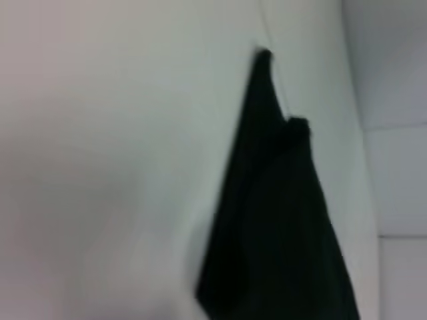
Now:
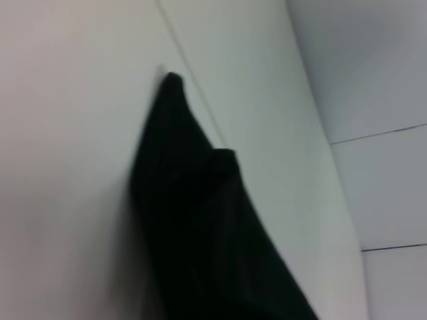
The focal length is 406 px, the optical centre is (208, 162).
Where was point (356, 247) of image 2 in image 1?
[374, 233]
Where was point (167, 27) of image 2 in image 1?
[260, 9]
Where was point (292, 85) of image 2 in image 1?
[338, 70]
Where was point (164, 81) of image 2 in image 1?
[257, 54]
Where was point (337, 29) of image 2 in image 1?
[385, 21]
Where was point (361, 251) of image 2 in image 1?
[378, 236]
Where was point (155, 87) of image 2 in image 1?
[251, 59]
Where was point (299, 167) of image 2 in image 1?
[338, 146]
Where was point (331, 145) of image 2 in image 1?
[364, 131]
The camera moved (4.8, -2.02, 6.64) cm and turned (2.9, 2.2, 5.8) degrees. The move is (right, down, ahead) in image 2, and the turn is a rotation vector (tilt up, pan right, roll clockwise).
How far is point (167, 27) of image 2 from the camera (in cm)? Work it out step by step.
In image 1: (260, 9)
Lens distortion: small
Without the rotation = (260, 9) rotated by (-2.9, -2.2, -5.8) degrees = (229, 29)
Disparity in x = 229 − 167 = 62 px
Pixels from centre = 229 − 208 = 21 px
Depth = (focal length × move right − pixels from centre × move ahead) / disparity = (406 × 4.8 − 21 × 6.64) / 62 = (1948.8 − 139.44) / 62 = 1809.36 / 62 = 29.2 cm
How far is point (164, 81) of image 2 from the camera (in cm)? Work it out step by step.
In image 1: (257, 54)
Lens distortion: small
Without the rotation = (257, 54) rotated by (-2.9, -2.2, -5.8) degrees = (231, 72)
Disparity in x = 231 − 164 = 67 px
Pixels from centre = 231 − 208 = 23 px
Depth = (focal length × move right − pixels from centre × move ahead) / disparity = (406 × 4.8 − 23 × 6.64) / 67 = (1948.8 − 152.72) / 67 = 1796.08 / 67 = 26.8 cm
